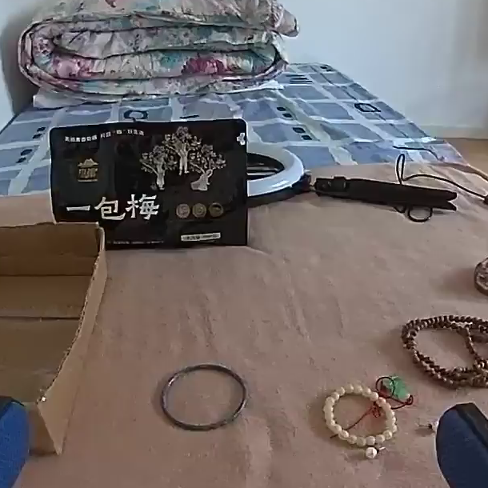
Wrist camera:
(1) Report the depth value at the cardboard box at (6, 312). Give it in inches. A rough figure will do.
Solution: It's about 19 in away.
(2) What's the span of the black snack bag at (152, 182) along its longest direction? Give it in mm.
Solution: It's about 235 mm long.
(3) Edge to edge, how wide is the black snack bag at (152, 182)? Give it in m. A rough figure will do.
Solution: roughly 0.15 m
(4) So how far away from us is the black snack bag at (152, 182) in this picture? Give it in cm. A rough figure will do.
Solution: Depth: 57 cm.
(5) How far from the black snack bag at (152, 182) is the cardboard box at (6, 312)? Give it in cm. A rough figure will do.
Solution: Estimated: 22 cm.
